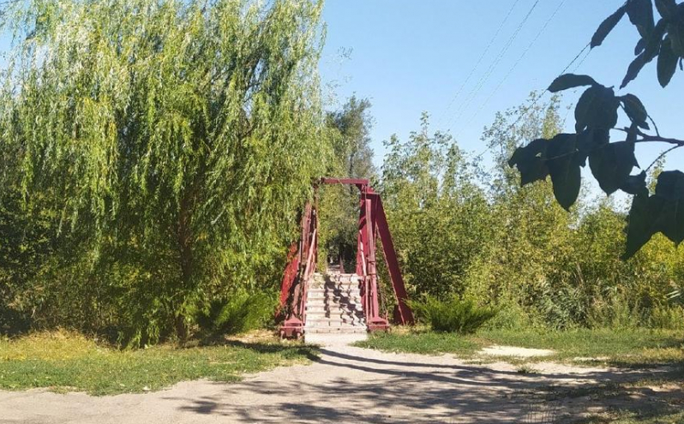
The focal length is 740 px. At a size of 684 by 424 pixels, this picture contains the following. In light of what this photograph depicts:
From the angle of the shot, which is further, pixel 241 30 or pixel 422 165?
pixel 422 165

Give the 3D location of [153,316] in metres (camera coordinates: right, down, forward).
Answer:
(-3.51, 1.95, 13.76)

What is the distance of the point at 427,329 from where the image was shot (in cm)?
1620

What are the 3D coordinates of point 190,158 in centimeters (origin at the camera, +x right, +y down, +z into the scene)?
(-268, -96, 1305)

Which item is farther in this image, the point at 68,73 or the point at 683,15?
the point at 68,73

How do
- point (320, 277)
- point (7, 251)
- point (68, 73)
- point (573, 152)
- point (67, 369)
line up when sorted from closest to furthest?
1. point (573, 152)
2. point (67, 369)
3. point (68, 73)
4. point (7, 251)
5. point (320, 277)

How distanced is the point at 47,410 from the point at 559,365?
742 centimetres

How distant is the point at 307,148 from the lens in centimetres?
1359

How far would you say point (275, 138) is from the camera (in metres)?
13.1

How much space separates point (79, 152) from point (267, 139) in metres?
3.11

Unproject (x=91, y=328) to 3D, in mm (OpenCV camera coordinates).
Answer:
(-5329, 2478, 15696)

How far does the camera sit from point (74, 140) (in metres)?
12.1

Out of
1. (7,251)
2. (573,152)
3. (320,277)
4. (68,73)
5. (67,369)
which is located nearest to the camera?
(573,152)

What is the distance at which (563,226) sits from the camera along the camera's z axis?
20.9 m

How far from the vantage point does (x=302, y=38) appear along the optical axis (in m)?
13.5

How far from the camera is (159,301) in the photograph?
1370 cm

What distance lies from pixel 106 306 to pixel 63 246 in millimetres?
2043

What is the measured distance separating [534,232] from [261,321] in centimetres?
848

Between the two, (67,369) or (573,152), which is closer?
(573,152)

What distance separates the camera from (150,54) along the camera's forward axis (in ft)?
42.3

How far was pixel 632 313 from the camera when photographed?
17.9 meters

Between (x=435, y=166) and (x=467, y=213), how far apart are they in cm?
339

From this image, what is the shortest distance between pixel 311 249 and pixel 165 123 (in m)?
5.56
